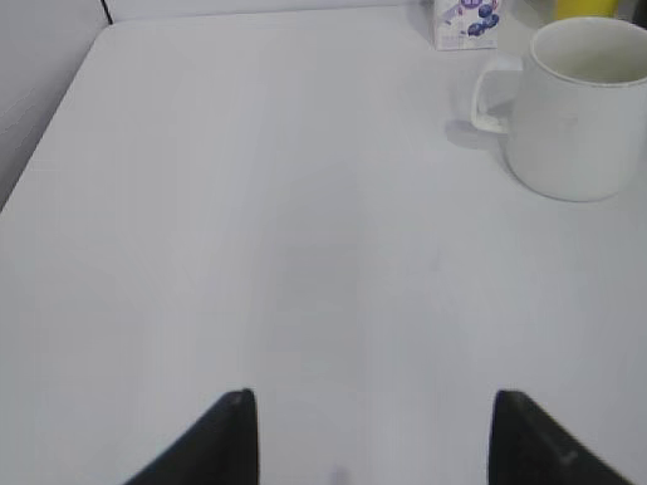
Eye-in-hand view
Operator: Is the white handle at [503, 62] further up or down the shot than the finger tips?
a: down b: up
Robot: b
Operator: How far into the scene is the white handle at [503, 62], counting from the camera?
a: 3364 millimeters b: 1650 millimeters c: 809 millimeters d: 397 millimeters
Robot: d
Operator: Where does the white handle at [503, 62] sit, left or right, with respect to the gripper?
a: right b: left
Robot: a
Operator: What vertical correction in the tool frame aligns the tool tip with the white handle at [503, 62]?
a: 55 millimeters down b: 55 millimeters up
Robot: b
